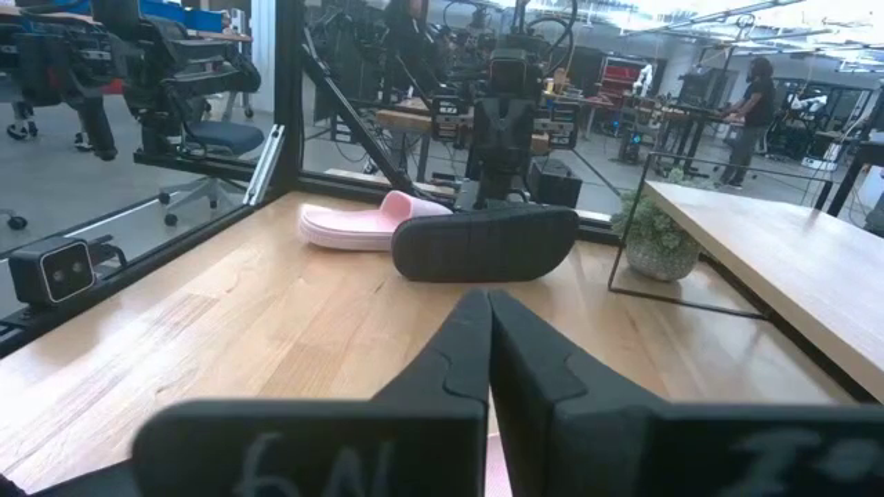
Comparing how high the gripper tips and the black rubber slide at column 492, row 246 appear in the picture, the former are lower.
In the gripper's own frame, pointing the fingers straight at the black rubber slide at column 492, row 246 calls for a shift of 0.047 m to the right and 0.127 m down.
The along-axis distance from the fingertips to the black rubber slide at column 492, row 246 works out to 0.395 m.
